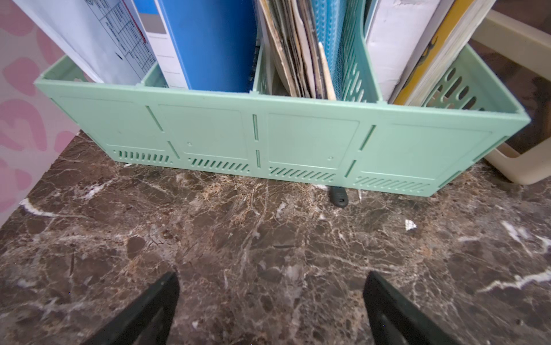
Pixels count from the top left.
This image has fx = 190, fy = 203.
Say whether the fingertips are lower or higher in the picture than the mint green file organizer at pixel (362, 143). lower
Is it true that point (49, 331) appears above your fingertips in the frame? no
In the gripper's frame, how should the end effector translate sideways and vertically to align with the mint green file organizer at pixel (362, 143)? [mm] right 68 millimetres, up 42 millimetres
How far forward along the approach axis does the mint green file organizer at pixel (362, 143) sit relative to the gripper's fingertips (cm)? about 7.2 centimetres
